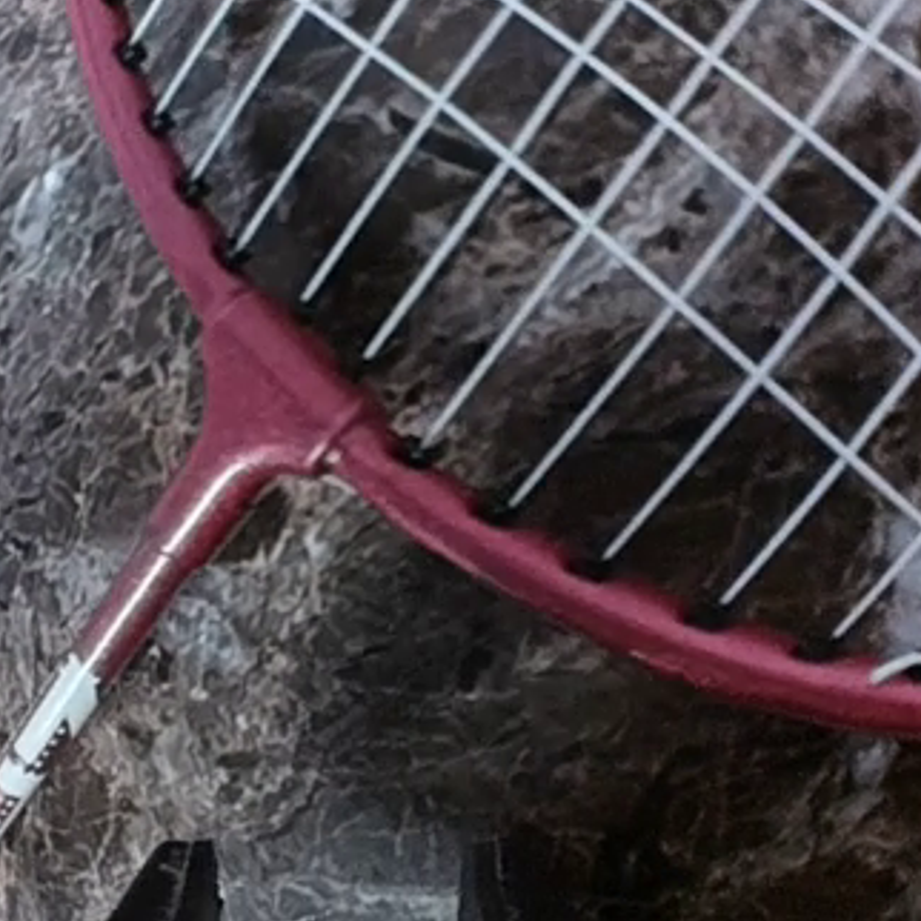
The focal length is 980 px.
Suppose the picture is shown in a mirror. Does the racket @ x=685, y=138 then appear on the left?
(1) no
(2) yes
2
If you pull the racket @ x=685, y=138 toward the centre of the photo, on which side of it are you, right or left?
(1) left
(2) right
1
